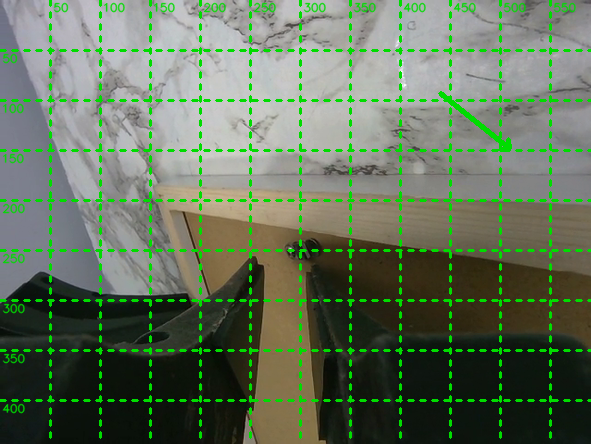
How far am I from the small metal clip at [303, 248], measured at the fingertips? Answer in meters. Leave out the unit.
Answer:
0.013
